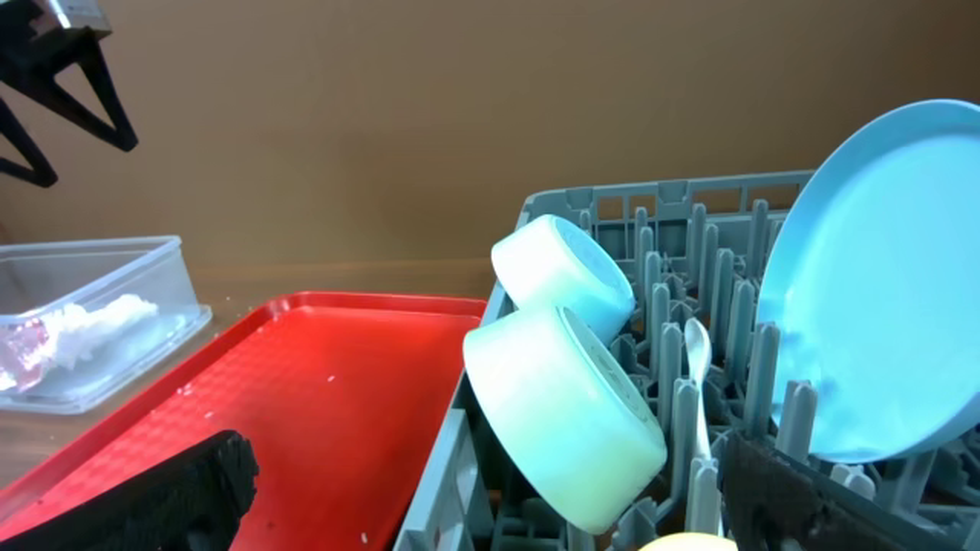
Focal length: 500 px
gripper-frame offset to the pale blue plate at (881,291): 22 centimetres right; 5 centimetres down; 18 centimetres forward
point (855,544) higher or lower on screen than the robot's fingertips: lower
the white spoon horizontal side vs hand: right
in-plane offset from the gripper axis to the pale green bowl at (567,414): 3 centimetres right; 6 centimetres down
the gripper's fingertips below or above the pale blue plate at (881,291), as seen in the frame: below
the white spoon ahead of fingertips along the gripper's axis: 21 centimetres
